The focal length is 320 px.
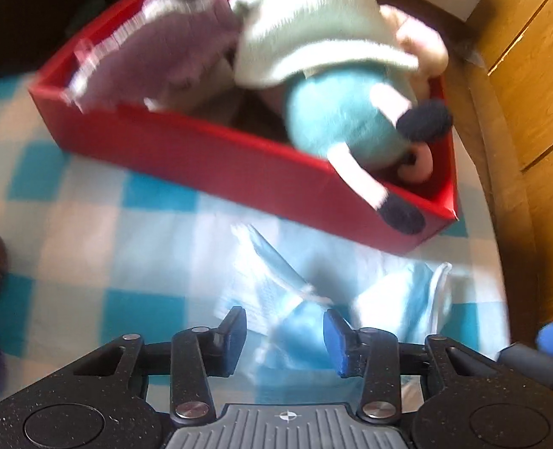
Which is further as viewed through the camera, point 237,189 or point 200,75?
point 237,189

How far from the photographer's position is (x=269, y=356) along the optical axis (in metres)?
0.172

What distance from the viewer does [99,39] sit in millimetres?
189

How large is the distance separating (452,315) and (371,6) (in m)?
0.215

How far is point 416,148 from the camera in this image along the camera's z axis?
0.175 meters

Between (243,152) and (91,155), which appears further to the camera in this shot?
(91,155)

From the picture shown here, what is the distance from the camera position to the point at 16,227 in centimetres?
17.3

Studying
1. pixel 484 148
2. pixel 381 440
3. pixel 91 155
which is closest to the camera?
pixel 381 440

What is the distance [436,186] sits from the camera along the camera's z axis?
179mm

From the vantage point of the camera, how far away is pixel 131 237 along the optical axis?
0.190 meters

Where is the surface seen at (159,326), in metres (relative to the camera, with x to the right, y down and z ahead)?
(-0.069, 0.059, 0.171)

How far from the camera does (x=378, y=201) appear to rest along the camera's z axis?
0.134 metres

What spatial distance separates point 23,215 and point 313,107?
209mm

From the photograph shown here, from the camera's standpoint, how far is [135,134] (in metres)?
0.168

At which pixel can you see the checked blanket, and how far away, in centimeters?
(76, 228), 18.4 centimeters

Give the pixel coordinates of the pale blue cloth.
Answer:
(289, 296)

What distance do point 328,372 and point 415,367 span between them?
0.325 ft

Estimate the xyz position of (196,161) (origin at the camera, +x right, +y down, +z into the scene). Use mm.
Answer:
(-46, -37, 179)

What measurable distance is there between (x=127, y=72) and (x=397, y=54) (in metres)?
0.133
